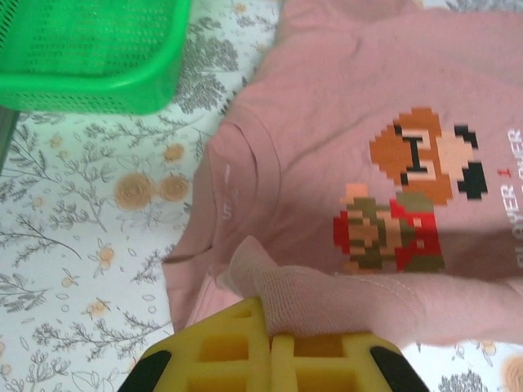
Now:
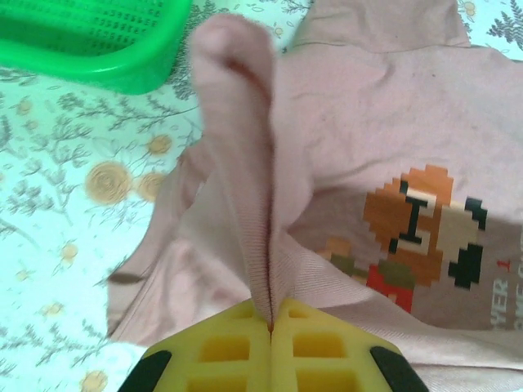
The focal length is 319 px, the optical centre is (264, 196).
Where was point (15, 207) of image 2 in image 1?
[56, 223]
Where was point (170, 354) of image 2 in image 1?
on the gripper
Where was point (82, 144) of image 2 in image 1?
[108, 163]
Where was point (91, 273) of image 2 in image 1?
[127, 271]
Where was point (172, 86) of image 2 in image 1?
[178, 105]
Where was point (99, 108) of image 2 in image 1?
[119, 131]
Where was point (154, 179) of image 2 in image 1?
[173, 181]
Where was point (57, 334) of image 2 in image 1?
[104, 329]
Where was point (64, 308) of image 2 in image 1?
[108, 304]
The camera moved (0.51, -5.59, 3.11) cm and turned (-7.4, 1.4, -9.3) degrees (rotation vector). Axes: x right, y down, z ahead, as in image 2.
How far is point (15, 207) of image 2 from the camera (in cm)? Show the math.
Same point in image 1: (56, 223)
Lens distortion: small
With the camera's turn undone = (56, 223) rotated by (7.4, -1.4, 9.3) degrees = (46, 147)
Parallax in y = 147 - 207 = -60 px
Pixels from centre = 147 - 196 = -49 px
Depth = (focal length * move down - pixels from centre * move ahead) / parallax = (319 * (-5.59) - (-49) * 3.11) / (-60) = (-1783.21 - (-152.39)) / (-60) = -1630.82 / (-60) = 27.2 cm
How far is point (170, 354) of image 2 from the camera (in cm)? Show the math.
Same point in image 1: it moves with the camera, so can't triangulate
Depth ≈ 6.3 cm
